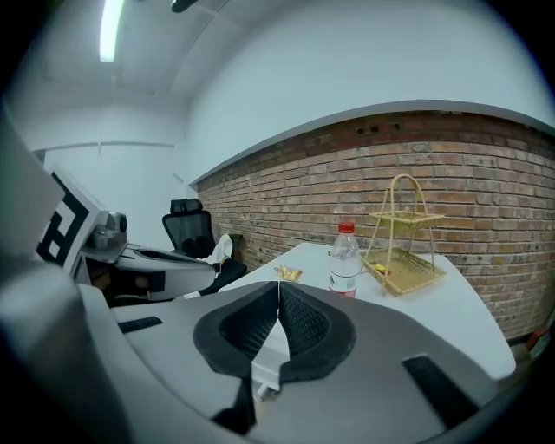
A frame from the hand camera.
Operator: What distance separates point <375, 114> from the camera?
a) 8.3 inches
b) 11.7 inches
c) 5.9 inches
d) 16.5 inches
Robot: d)
Operator: Distance of point <277, 258> from camera < 10 inches?
a) No
b) Yes
Robot: a)
Operator: i need the depth for point <209, 121>
a) 83.7 inches
b) 46.3 inches
Robot: b)
